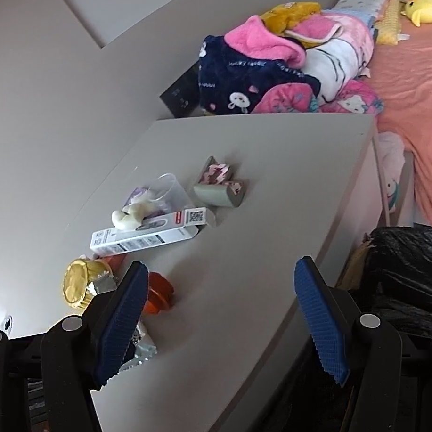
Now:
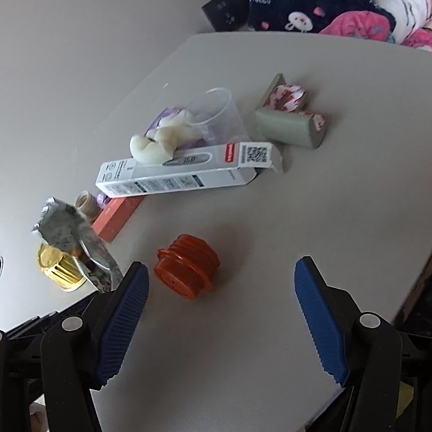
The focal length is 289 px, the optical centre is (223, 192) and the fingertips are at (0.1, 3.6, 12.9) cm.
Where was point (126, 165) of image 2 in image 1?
[110, 232]
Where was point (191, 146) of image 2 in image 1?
[154, 216]
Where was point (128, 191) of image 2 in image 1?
[113, 250]
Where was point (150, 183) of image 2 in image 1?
[128, 244]
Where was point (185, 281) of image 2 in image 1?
[152, 301]
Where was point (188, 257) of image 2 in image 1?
[153, 285]
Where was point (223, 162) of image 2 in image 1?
[174, 224]
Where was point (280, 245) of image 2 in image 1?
[214, 274]
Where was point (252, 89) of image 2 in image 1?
[194, 169]
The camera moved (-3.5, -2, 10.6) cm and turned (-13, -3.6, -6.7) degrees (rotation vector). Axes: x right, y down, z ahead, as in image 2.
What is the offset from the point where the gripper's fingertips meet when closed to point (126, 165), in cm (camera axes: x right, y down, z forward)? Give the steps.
Same point in image 1: (110, 232)
Lens distortion: too large to triangulate
Estimated depth ≈ 25.6 cm
Right of the camera ≈ -9.0 cm
Down from the camera ≈ -2.5 cm
From the fingertips = (right, down, depth) − fingertips = (-9.0, -2.5, 25.6) − (0.1, 3.6, 12.9) = (-9.1, -6.1, 12.7) cm
Would the fingertips close on that exact spot? no
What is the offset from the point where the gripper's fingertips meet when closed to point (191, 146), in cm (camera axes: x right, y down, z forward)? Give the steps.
Same point in image 1: (154, 216)
Lens distortion: too large to triangulate
Estimated depth ≈ 25.1 cm
Right of the camera = (x − centre x) × depth ÷ focal length = (191 − 223) × 25.1 ÷ 289 = -2.8 cm
Down from the camera = (y − centre y) × depth ÷ focal length = (146 − 192) × 25.1 ÷ 289 = -4.0 cm
From the fingertips = (right, down, depth) − fingertips = (-2.8, -4.0, 25.1) − (0.1, 3.6, 12.9) = (-2.9, -7.6, 12.2) cm
Would the fingertips close on that exact spot? no
